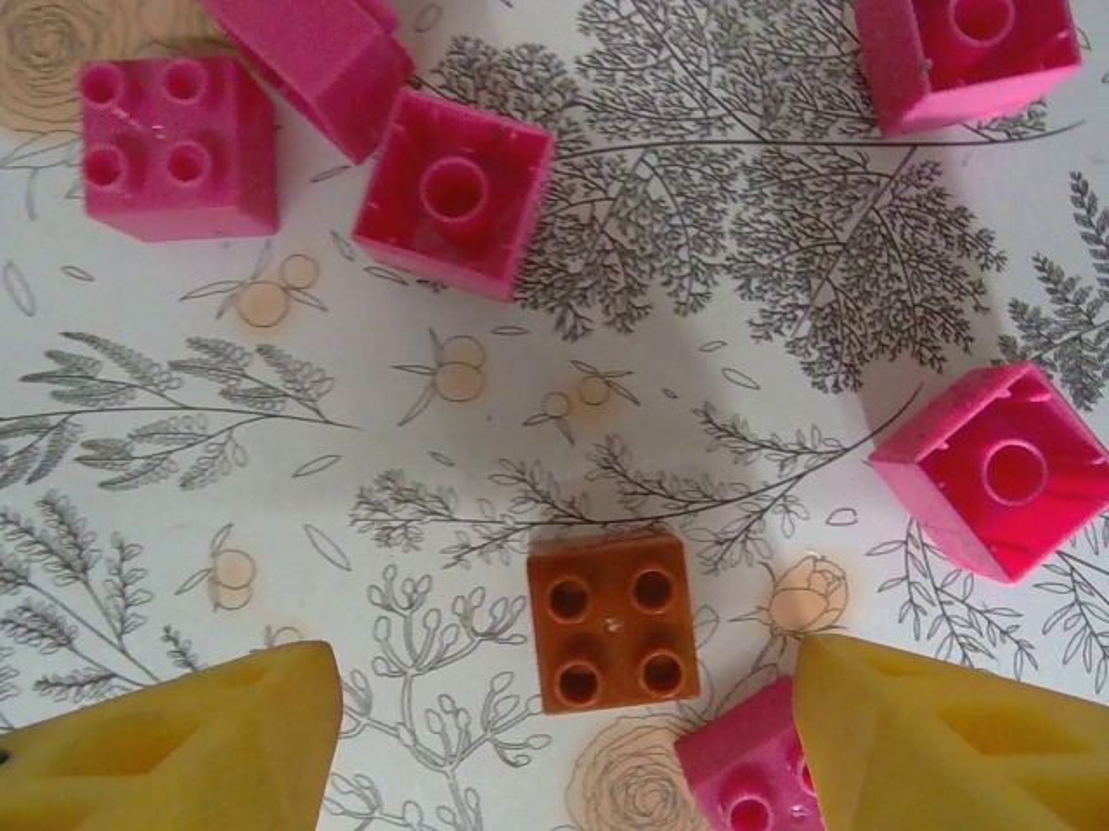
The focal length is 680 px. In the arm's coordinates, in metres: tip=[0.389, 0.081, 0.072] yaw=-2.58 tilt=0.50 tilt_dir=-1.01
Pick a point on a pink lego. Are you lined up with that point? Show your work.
Pink lego: pixel (745, 788)
Where the gripper would land: (565, 613)
Offset right in the picture ≈ 0.034 m
Offset up in the picture ≈ -0.036 m
Picture right, in the arm's axes = (cos(yaw), sin(yaw)) = (cos(-2.58), sin(-2.58)) = (-0.846, -0.533)
Picture up, in the arm's axes = (-sin(yaw), cos(yaw)) = (0.533, -0.846)
Move = offset right × picture right + offset up × picture up = 0.034 × (-0.846, -0.533) + (-0.036) × (0.533, -0.846) = (-0.048, 0.012) m
Target = tip + move = (0.389, 0.081) + (-0.048, 0.012) = (0.341, 0.093) m
Length of the move = √((-0.048)² + 0.012²) = 0.049 m
Lined up (within 0.02 m)? 0.049 ≥ 0.02, so no
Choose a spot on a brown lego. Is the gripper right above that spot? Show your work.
Brown lego: pixel (612, 620)
Where the gripper would land: (565, 613)
Offset right in the picture ≈ 0.009 m
Offset up in the picture ≈ -0.002 m
Picture right, in the arm's axes = (cos(yaw), sin(yaw)) = (cos(-2.58), sin(-2.58)) = (-0.846, -0.533)
Picture up, in the arm's axes = (-sin(yaw), cos(yaw)) = (0.533, -0.846)
Move = offset right × picture right + offset up × picture up = 0.009 × (-0.846, -0.533) + (-0.002) × (0.533, -0.846) = (-0.009, -0.003) m
Target = tip + move = (0.389, 0.081) + (-0.009, -0.003) = (0.380, 0.078) m
Length of the move = √((-0.009)² + (-0.003)²) = 0.009 m
Lined up (within 0.02 m)? 0.009 < 0.02, so yes
